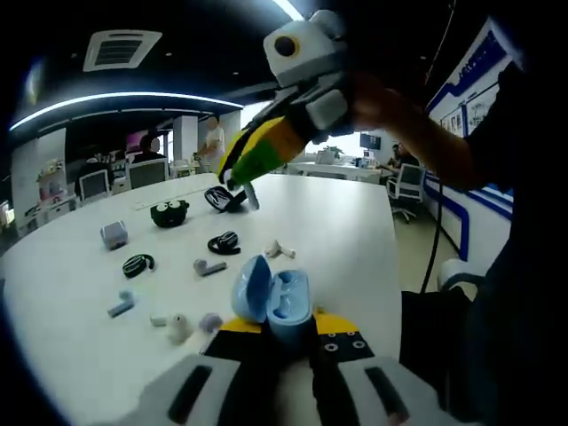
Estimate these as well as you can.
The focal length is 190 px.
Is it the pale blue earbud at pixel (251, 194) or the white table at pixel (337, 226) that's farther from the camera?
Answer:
white table
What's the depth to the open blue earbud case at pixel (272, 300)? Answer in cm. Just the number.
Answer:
9.2
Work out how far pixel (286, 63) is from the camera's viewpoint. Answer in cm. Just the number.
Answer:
12.7
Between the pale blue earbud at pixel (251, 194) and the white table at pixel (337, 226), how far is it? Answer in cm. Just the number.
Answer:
19.8
